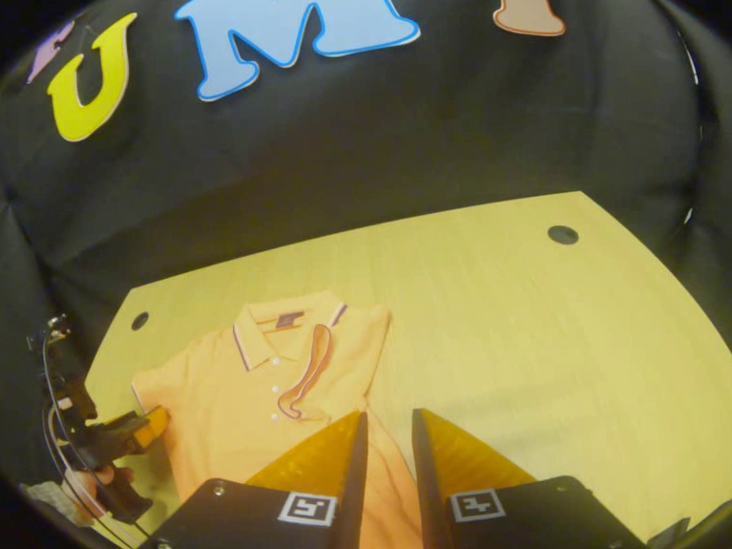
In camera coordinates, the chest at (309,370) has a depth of 0.329 m.
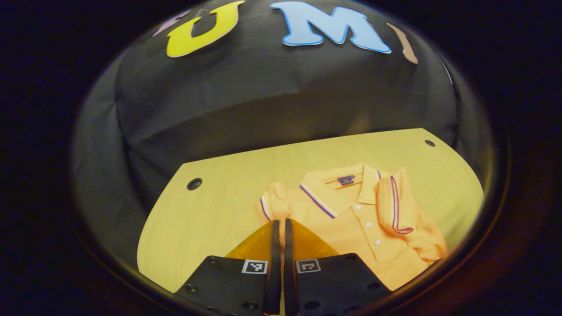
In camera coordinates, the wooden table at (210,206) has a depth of 0.285 m.
